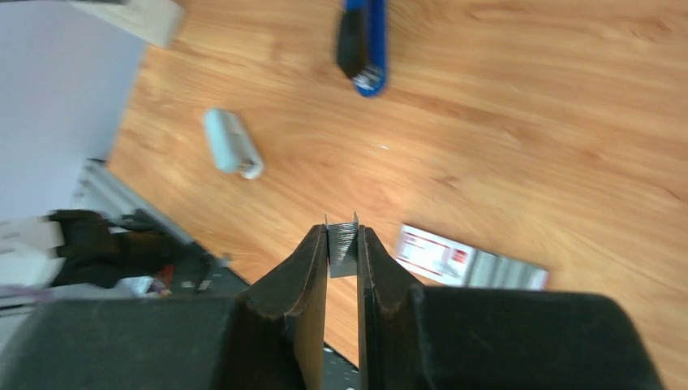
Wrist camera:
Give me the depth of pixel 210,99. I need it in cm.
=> 50.9
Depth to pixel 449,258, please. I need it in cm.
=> 30.0
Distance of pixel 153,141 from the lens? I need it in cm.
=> 57.4
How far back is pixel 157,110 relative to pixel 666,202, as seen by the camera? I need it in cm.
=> 33.4
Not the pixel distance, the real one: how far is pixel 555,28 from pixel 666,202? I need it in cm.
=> 15.9
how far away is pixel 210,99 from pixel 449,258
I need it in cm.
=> 40.3
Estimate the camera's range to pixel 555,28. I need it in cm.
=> 28.8
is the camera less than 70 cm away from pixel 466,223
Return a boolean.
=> true
